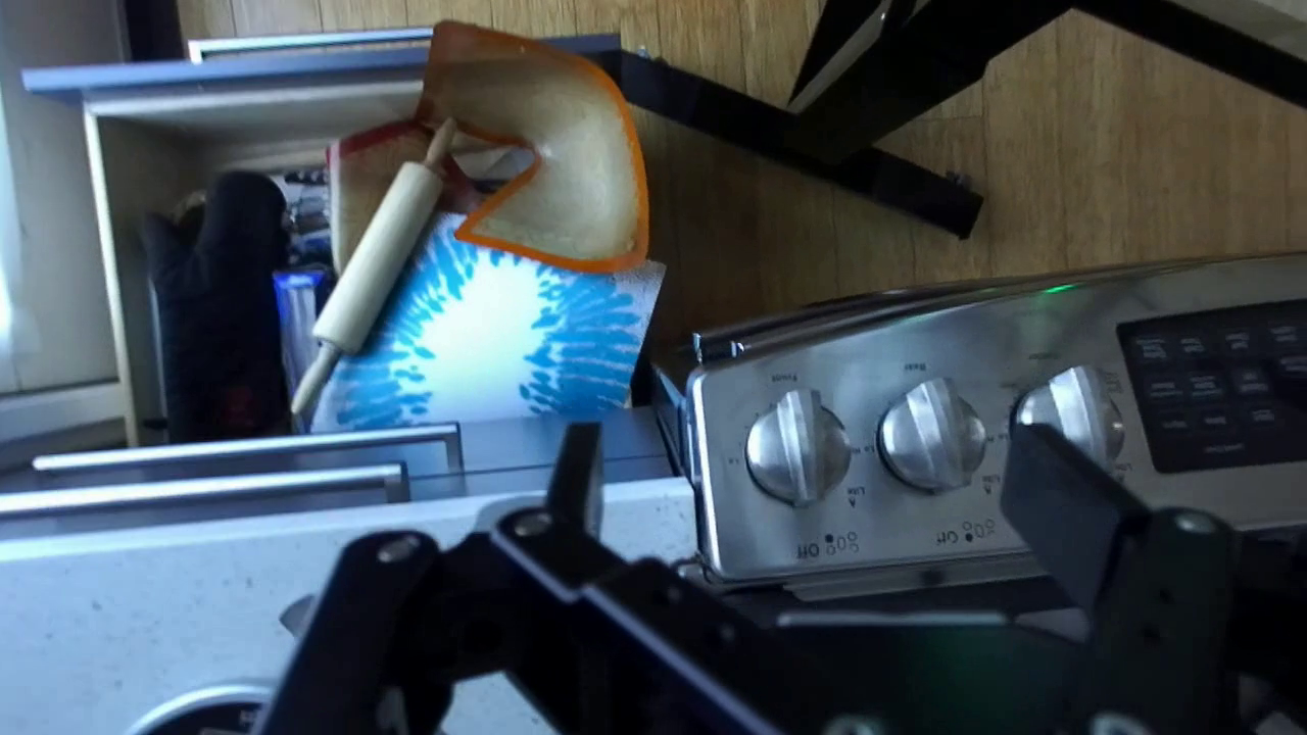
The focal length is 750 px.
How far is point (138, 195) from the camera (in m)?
0.98
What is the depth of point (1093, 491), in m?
0.13
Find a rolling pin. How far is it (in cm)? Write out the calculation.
Pixel: (378, 255)
Edge pixels: (296, 414), (453, 119)
Apparent size = √((453 − 296)² + (414 − 119)²) = 334 px
Real size ≈ 45.4 cm
Distance from the camera = focal length × real size / apparent size = 750 × 45.4 / 334 = 101.9 cm
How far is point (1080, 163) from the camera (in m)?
1.31
